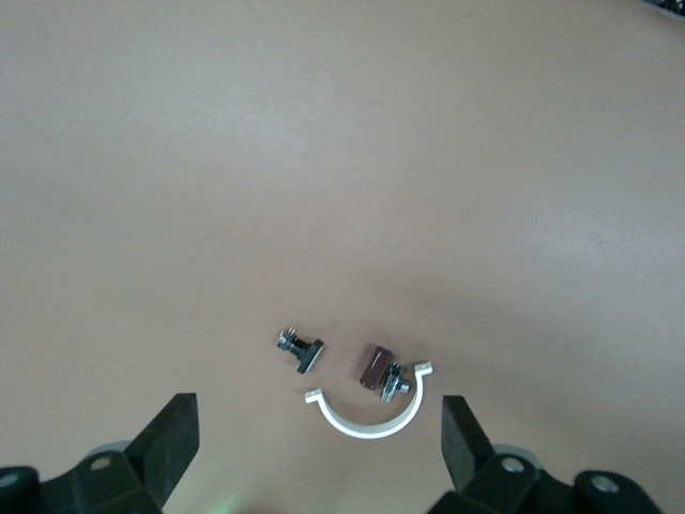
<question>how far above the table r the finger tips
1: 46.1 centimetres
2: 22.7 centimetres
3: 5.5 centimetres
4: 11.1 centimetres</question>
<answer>1</answer>
